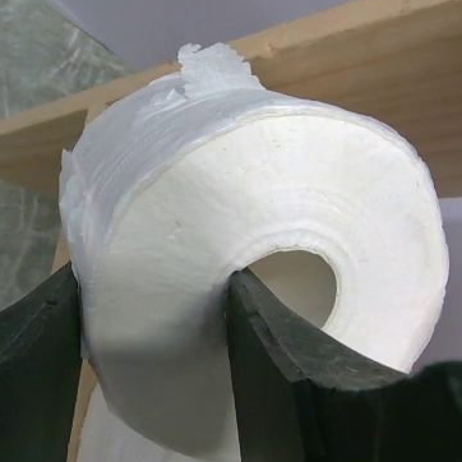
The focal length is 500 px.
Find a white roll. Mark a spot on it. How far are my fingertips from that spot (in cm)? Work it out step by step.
Where the fingertips would meet: pixel (156, 272), depth: about 14.9 cm
White roll: pixel (208, 174), depth: about 12.3 cm
Forward = object depth - fingertip depth = 12.3 - 14.9 = -2.6 cm
Right of the fingertips: about 1.4 cm
Down from the fingertips: about -2.7 cm
Distance = sqrt(forward^2 + right^2 + down^2) = sqrt((-2.6)^2 + 1.4^2 + (-2.7)^2) = 4.0 cm
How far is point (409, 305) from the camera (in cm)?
15.2
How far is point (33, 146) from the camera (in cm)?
36.9
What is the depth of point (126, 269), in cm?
12.6
